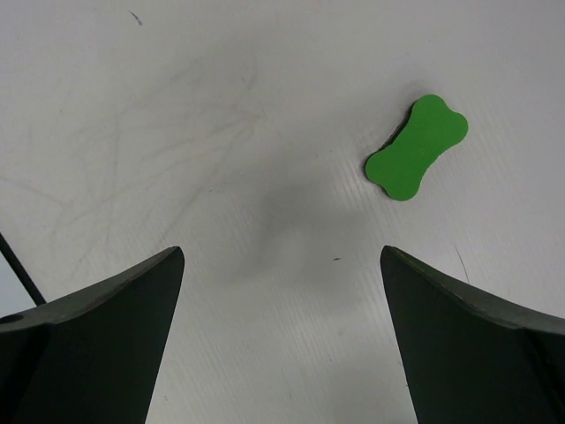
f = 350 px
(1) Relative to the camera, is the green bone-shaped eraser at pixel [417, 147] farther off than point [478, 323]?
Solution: yes
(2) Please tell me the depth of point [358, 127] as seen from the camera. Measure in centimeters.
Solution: I'd estimate 25.3 cm.
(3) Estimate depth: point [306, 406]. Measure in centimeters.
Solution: It's about 27.9 cm away.
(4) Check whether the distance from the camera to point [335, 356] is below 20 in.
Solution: yes
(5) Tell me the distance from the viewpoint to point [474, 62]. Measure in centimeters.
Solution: 24.1 cm or so.
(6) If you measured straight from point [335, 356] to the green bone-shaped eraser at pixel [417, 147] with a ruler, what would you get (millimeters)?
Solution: About 170 mm apart.
